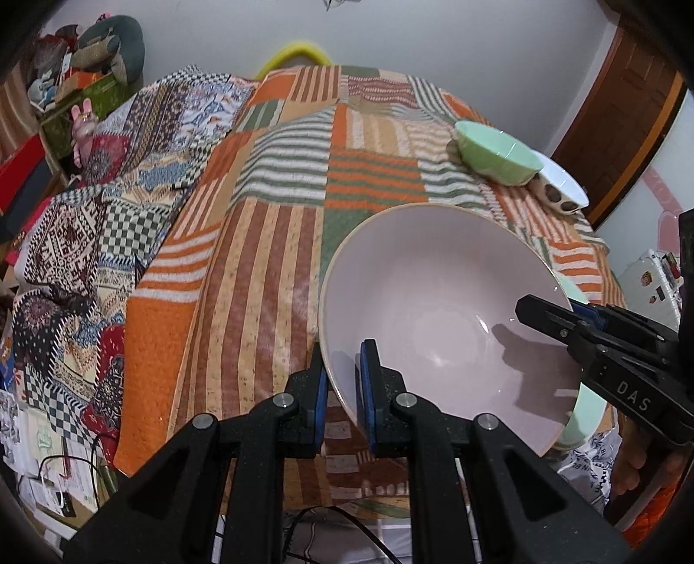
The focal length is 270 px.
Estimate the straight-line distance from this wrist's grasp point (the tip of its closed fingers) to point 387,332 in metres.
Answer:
0.031

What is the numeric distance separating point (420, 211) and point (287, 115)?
46.4 centimetres

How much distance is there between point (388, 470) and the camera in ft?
0.459

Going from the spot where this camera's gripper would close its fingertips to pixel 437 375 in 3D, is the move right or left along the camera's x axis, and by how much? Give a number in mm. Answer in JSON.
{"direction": "right", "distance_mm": 54}

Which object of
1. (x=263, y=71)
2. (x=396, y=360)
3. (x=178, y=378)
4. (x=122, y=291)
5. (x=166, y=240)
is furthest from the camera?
(x=263, y=71)

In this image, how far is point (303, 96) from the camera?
0.520 meters

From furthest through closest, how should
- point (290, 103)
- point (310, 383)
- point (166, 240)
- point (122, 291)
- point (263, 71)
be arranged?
point (263, 71) > point (290, 103) > point (122, 291) > point (166, 240) > point (310, 383)

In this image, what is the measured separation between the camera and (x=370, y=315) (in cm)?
14.3

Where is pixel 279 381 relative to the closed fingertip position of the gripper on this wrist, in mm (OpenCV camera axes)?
(-46, 33, 34)

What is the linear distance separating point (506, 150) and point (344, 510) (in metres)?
0.498

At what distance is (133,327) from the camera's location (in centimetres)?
19.2

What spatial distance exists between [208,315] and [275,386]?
74mm

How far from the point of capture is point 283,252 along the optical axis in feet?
0.734

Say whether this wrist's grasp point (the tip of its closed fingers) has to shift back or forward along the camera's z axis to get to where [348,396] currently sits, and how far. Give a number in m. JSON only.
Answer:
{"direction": "back", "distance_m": 0.037}

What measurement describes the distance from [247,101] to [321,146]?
443 mm

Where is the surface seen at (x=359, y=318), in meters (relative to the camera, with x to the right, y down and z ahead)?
(0.006, 0.019, 0.133)

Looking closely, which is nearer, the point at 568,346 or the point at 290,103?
the point at 568,346

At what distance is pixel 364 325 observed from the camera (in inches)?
5.42

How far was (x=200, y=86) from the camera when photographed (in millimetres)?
552

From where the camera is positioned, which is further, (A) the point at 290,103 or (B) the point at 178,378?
(A) the point at 290,103

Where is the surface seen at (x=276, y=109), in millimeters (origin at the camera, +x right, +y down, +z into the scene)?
(-155, -368, 473)

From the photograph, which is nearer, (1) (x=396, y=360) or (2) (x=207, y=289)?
(1) (x=396, y=360)

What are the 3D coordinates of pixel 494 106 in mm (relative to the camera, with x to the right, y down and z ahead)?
(1037, -1229, 1383)

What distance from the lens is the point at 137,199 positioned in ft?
1.250

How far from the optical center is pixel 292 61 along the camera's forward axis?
1.031 m

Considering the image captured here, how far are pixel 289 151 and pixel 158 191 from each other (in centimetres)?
32.2
